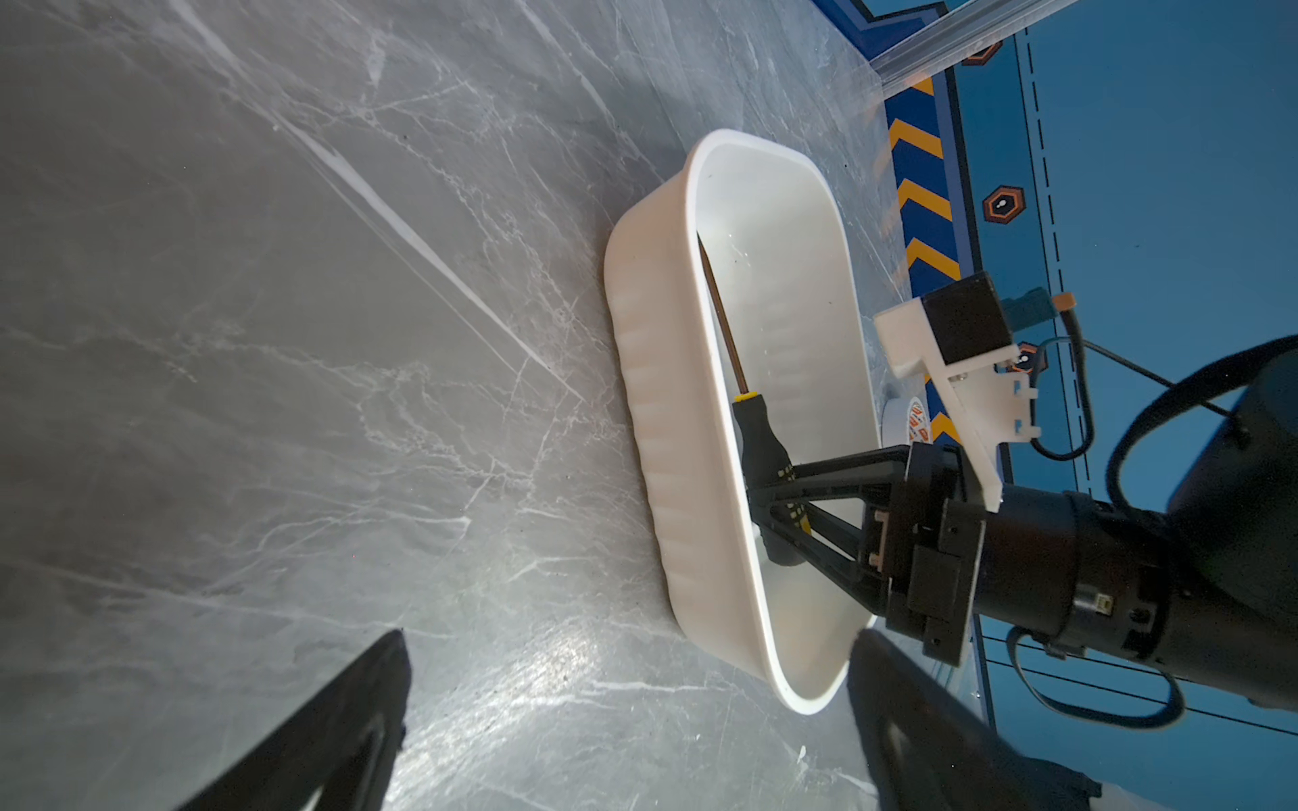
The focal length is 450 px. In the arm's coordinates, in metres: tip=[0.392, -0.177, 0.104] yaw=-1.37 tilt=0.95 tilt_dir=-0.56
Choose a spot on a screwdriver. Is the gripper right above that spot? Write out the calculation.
Screwdriver: pixel (762, 447)
Going straight down, the gripper lands at: (448, 587)
Error right in the image ≈ 0.168 m
Error up in the image ≈ 0.052 m
Image right, in the arm's axes = (cos(yaw), sin(yaw)) = (cos(-1.37), sin(-1.37)) = (0.199, -0.980)
Image up, in the arm's axes = (-sin(yaw), cos(yaw)) = (0.980, 0.199)
Move = error right × image right + error up × image up = 0.168 × (0.199, -0.980) + 0.052 × (0.980, 0.199) = (0.084, -0.154) m
New position = tip + move = (0.392, -0.177) + (0.084, -0.154) = (0.476, -0.331) m
Distance to move = √(0.084² + (-0.154)²) = 0.175 m
Lined up (within 0.02 m)? 0.175 ≥ 0.02, so no
